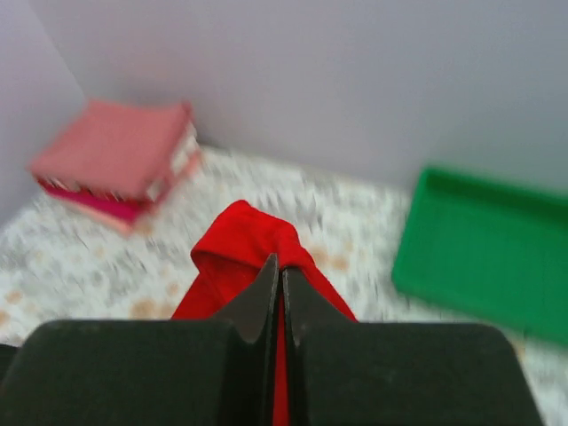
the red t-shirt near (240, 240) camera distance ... 154 millimetres.
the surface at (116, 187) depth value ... 588 millimetres.
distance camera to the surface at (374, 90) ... 548 millimetres.
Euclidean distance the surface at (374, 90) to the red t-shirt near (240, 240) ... 474 millimetres.
